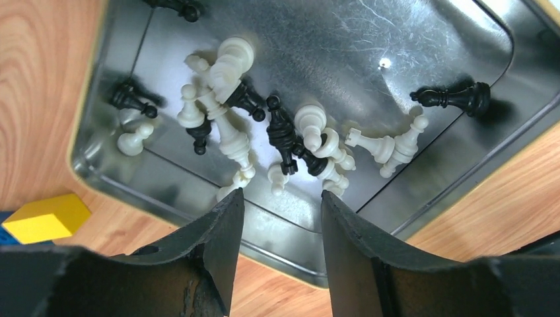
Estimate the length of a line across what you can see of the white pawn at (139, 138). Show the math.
Physical size ≈ 2.4 cm
Edges: (119, 149), (153, 132)
Apparent size = sqrt((153 - 119)^2 + (149 - 132)^2) = 38 px
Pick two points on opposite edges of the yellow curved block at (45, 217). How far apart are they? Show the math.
Physical size ≈ 3.3 cm
Edges: (42, 200), (50, 239)
Apparent size = sqrt((50 - 42)^2 + (239 - 200)^2) = 40 px
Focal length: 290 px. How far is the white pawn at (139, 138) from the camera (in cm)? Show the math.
Distance from the camera = focal length * physical size / apparent size = 290 * 2.4 / 38 = 18.3 cm
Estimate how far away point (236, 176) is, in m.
0.195
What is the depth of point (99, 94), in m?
0.142
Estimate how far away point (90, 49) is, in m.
0.168
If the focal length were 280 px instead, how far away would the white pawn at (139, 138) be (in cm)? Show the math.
Distance from the camera = focal length * physical size / apparent size = 280 * 2.4 / 38 = 17.7 cm
